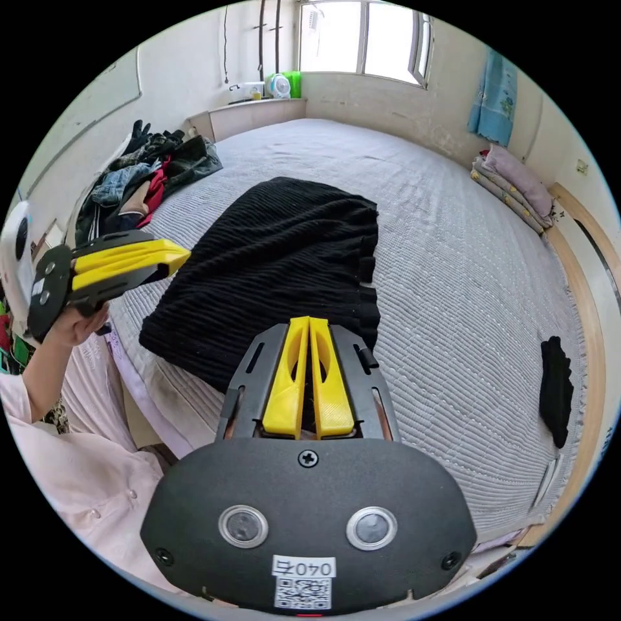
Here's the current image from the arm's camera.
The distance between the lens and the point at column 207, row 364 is 15.9 centimetres.
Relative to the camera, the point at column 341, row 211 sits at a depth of 26.7 centimetres.
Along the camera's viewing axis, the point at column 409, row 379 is 17.0 centimetres out.
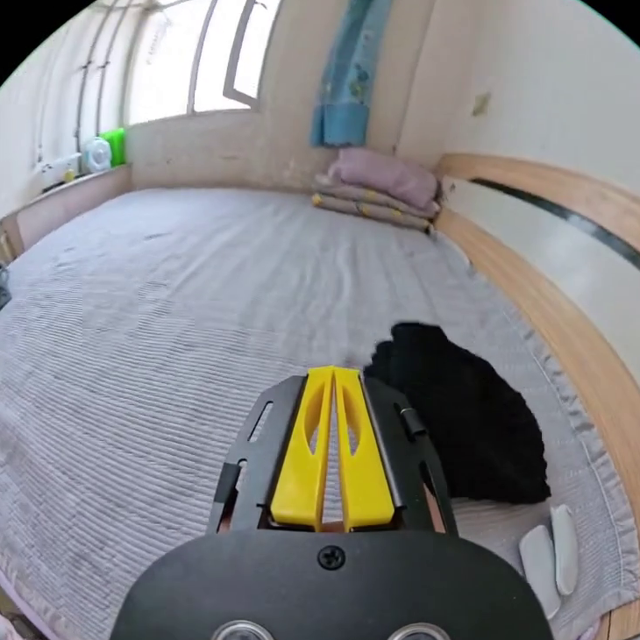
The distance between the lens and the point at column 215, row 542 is 3.8 centimetres.
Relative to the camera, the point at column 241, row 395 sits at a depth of 24.5 centimetres.
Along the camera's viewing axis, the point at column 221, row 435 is 20.7 centimetres out.
